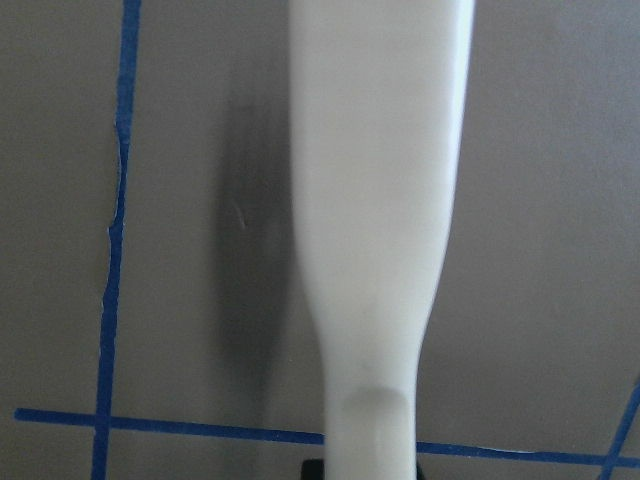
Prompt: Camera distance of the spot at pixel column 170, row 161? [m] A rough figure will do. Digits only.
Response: 0.29

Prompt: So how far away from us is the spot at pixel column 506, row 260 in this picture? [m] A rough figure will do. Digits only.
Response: 0.33

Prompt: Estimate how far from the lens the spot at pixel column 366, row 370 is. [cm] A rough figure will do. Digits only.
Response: 15

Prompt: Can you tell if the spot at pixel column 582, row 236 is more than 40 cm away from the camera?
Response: no

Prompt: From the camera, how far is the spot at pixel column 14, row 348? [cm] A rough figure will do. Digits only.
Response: 31

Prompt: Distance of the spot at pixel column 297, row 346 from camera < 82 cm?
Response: yes

